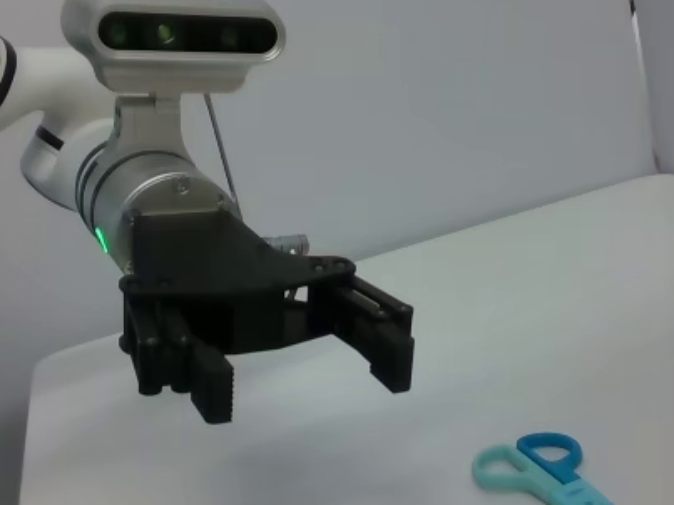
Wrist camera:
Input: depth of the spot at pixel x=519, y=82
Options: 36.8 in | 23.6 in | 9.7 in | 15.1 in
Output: 36.8 in
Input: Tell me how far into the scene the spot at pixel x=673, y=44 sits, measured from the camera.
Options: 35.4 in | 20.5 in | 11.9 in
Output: 35.4 in
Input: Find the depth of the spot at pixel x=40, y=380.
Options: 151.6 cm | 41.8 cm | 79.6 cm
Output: 79.6 cm
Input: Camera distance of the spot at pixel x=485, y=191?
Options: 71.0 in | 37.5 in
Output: 37.5 in
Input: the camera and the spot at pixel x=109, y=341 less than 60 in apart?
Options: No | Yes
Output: Yes
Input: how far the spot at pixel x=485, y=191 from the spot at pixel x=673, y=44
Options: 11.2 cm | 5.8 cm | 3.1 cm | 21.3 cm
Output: 21.3 cm
